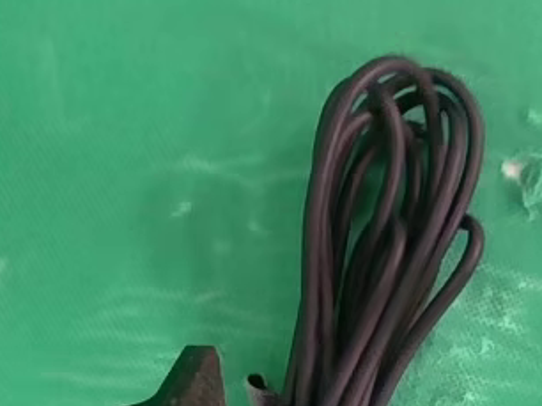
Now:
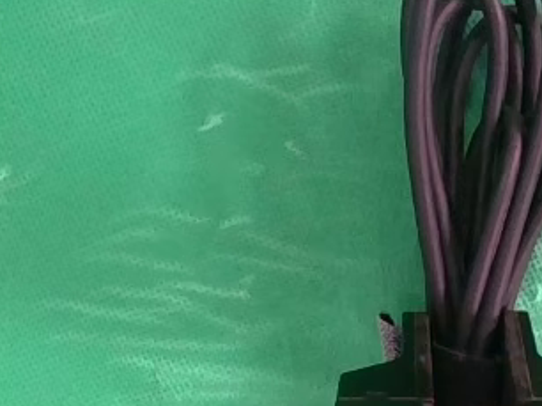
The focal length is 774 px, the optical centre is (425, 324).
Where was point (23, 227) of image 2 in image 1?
[21, 309]
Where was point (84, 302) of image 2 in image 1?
[77, 371]
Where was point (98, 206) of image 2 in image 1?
[85, 287]
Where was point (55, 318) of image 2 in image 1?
[53, 386]
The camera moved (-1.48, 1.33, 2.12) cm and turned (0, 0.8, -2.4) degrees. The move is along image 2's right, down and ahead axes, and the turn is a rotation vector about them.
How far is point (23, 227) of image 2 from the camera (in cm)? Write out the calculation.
Same point in image 1: (21, 309)
Lens distortion: small
Without the rotation = (21, 309) rotated by (0, -0.8, 2.4) degrees = (8, 292)
Shift in y = 292 - 227 = 65 px
Pixels from centre = 292 - 324 = -32 px
Depth = (focal length * move down - pixels from centre * move ahead) / shift = (774 * 1.33 - (-32) * 2.12) / 65 = (1029.42 - (-67.84)) / 65 = 1097.26 / 65 = 16.9 cm
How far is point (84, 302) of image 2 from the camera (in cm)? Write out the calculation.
Same point in image 1: (77, 371)
Lens distortion: small
Without the rotation = (77, 371) rotated by (0, -0.8, 2.4) degrees = (62, 356)
Shift in y = 356 - 302 = 54 px
Pixels from centre = 356 - 324 = 32 px
Depth = (focal length * move down - pixels from centre * move ahead) / shift = (774 * 1.33 - 32 * 2.12) / 54 = (1029.42 - 67.84) / 54 = 961.58 / 54 = 17.8 cm
